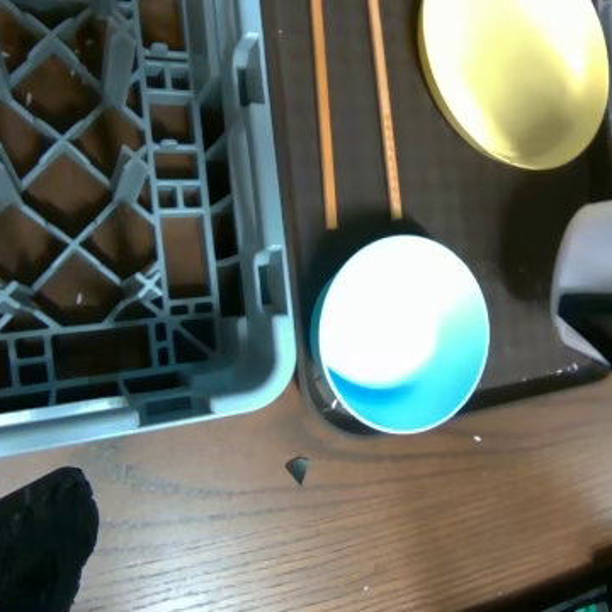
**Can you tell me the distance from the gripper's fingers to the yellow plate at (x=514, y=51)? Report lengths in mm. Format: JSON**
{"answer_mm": 435}

